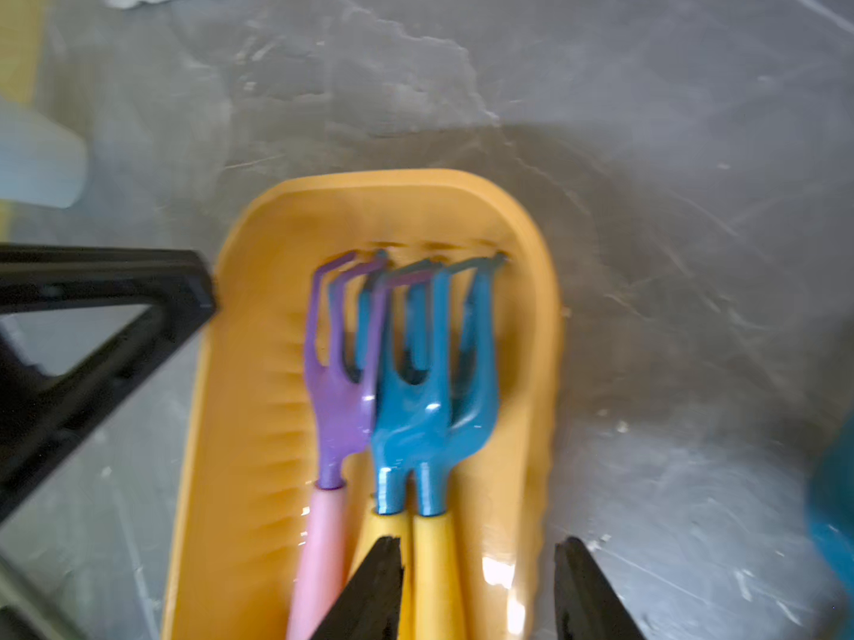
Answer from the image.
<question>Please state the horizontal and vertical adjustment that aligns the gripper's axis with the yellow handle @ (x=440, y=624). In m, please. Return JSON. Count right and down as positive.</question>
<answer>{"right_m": -0.013, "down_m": 0.098}</answer>
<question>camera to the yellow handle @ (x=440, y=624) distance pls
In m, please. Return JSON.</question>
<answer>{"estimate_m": 0.176}</answer>
